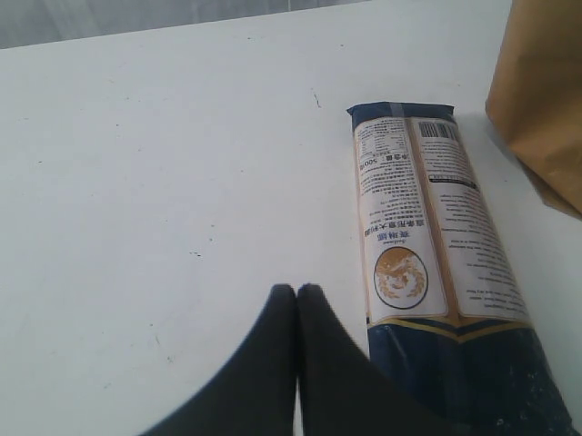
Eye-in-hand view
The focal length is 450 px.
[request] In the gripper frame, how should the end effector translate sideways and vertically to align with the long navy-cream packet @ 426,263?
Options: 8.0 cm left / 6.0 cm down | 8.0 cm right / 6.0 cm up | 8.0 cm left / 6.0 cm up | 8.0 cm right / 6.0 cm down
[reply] 8.0 cm right / 6.0 cm down
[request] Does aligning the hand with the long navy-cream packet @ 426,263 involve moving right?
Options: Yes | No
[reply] Yes
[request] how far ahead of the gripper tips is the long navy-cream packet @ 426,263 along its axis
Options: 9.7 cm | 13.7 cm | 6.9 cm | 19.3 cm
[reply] 13.7 cm
